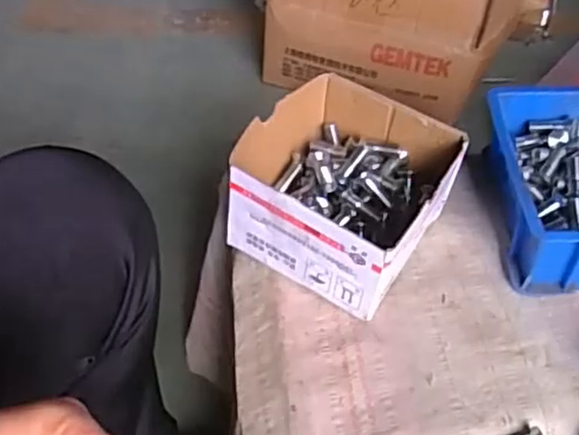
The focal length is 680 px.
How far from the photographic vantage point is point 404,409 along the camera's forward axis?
0.453m

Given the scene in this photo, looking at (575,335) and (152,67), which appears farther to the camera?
(152,67)

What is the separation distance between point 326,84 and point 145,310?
23.6 centimetres

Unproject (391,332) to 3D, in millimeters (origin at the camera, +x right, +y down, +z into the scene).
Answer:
(74, 83, 493)

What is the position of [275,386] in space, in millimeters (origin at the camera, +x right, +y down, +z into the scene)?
(-9, 111, 457)

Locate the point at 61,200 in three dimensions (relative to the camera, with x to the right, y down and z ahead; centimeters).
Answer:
(-12.8, -1.0, 39.7)

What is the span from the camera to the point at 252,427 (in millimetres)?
450

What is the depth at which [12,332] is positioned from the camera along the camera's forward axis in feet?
1.290

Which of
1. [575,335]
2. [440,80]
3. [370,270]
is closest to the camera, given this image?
[370,270]

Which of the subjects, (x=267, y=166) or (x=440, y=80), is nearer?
(x=267, y=166)

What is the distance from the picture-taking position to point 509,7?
1036mm

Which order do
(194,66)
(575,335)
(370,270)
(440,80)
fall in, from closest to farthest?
1. (370,270)
2. (575,335)
3. (440,80)
4. (194,66)

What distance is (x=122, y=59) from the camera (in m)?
1.233

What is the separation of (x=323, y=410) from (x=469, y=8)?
2.447 feet

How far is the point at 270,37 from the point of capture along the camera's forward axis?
3.705ft

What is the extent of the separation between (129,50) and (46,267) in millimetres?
924

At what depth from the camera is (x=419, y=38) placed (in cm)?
104.8

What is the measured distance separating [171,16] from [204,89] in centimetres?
25.1

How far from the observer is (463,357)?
48.2cm

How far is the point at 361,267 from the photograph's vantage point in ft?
1.494

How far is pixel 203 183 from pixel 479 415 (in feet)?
2.261

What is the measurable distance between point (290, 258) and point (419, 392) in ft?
0.428

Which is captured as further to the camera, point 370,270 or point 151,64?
point 151,64
